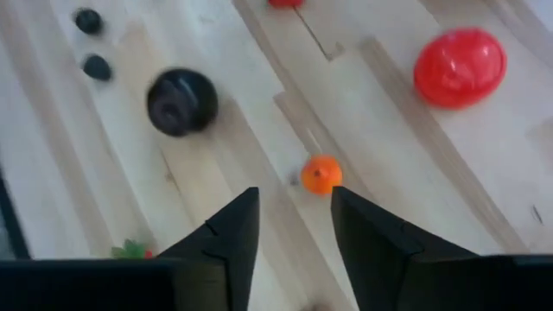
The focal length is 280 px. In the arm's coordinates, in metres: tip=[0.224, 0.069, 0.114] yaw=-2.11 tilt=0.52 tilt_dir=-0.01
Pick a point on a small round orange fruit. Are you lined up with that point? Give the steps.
Small round orange fruit: pixel (321, 172)
Spot straight below the gripper: (328, 189)
Gap right in the picture ≈ -0.005 m
Gap up in the picture ≈ 0.014 m
Picture right, in the arm's axes = (cos(yaw), sin(yaw)) = (cos(-2.11), sin(-2.11)) = (-0.513, -0.858)
Picture up, in the arm's axes = (-sin(yaw), cos(yaw)) = (0.858, -0.513)
Move = gap right × picture right + gap up × picture up = -0.005 × (-0.513, -0.858) + 0.014 × (0.858, -0.513) = (0.015, -0.003) m
New position = tip + move = (0.224, 0.069) + (0.015, -0.003) = (0.239, 0.066) m
Length of the move = √(0.015² + (-0.003)²) = 0.015 m
Lined up (within 0.02 m)? 0.015 < 0.02, so yes
